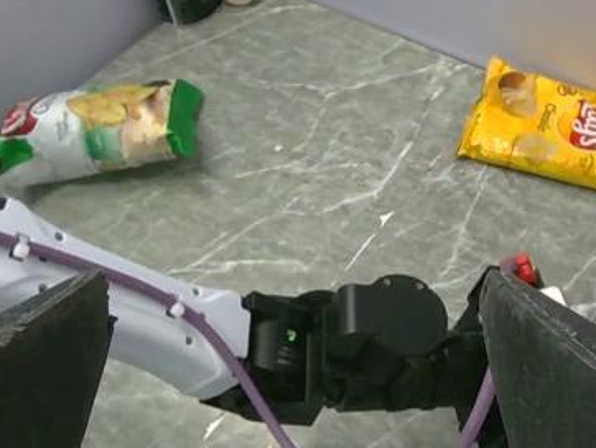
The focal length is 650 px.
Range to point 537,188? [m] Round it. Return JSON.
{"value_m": 0.76}
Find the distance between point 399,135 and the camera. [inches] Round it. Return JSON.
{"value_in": 33}
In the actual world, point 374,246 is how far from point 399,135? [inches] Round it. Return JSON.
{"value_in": 7}
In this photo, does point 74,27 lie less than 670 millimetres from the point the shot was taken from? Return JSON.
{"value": false}
